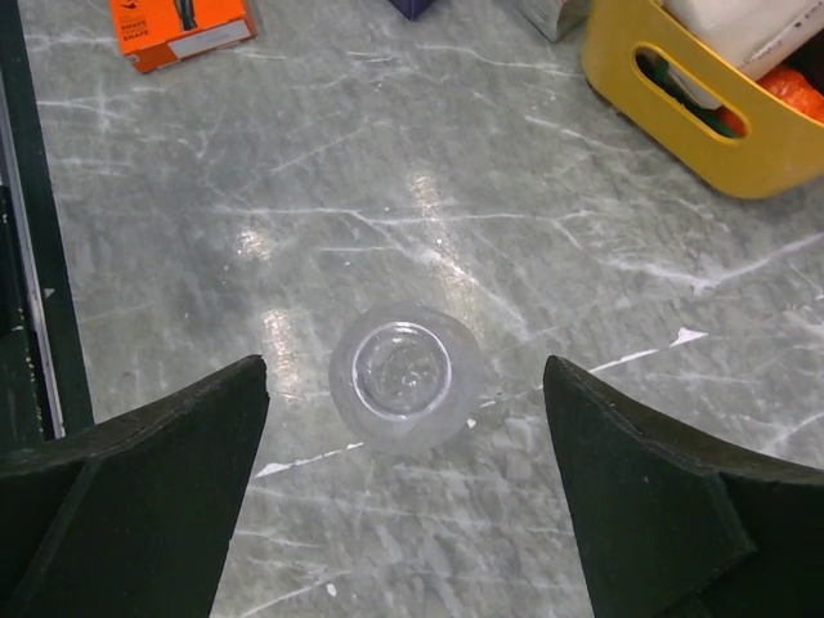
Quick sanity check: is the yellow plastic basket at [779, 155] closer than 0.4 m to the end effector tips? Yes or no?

Yes

